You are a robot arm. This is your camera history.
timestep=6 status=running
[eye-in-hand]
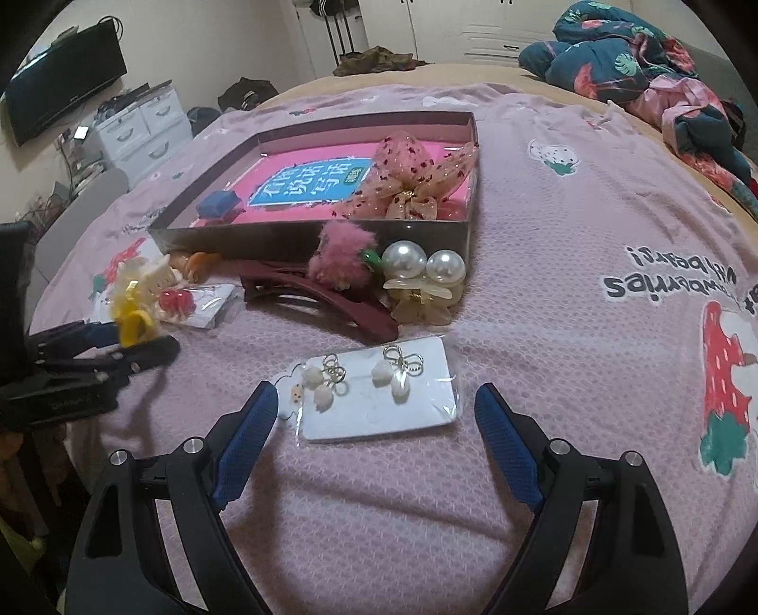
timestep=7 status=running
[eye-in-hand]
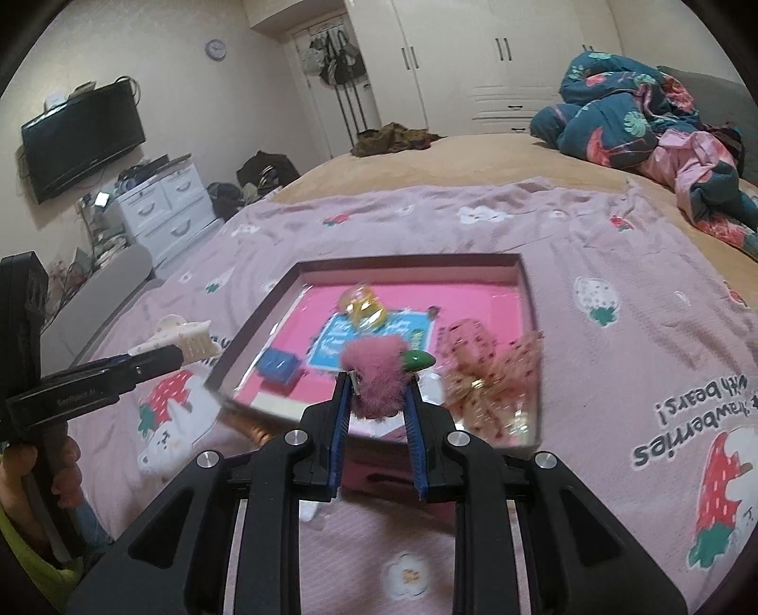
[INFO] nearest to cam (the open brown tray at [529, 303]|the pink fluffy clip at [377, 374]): the pink fluffy clip
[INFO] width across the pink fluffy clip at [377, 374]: 2 cm
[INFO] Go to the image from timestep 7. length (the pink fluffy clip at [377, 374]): 4 cm
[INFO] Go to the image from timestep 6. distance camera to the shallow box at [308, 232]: 17 cm
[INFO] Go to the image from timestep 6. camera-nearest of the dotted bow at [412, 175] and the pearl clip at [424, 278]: the pearl clip
